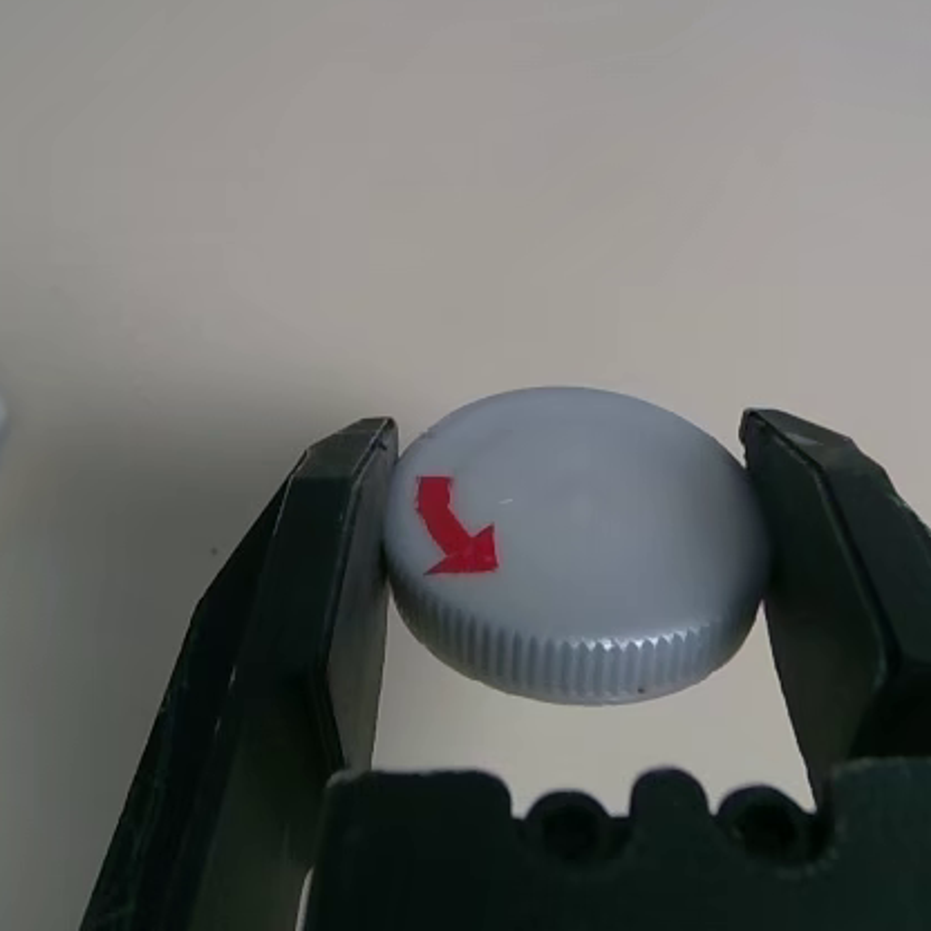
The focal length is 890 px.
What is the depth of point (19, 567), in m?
0.18
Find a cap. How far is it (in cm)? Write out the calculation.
Position in the image: (574, 544)
Endpoints: (386, 546), (766, 546)
Size in the image = 766 - 386 = 380 px
True size ≈ 4.6 cm
Depth = focal length * true size / size in the image = 890 * 4.6 / 380 = 10.8 cm
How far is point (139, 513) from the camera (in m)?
0.19
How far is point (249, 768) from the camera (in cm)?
7.1
